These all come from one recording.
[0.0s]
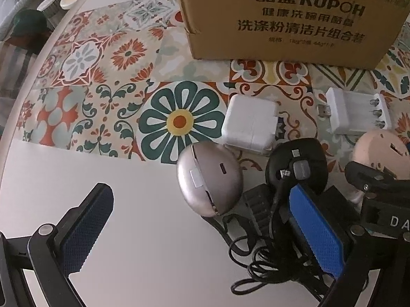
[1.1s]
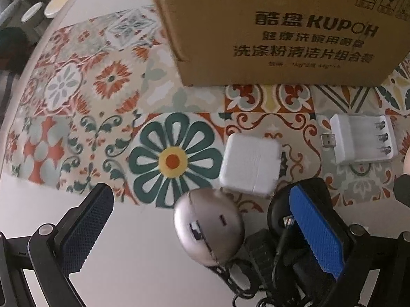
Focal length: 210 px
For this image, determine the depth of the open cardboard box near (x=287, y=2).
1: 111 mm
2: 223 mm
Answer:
1: 111 mm
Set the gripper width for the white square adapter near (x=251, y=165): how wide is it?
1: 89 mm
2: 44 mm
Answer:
2: 44 mm
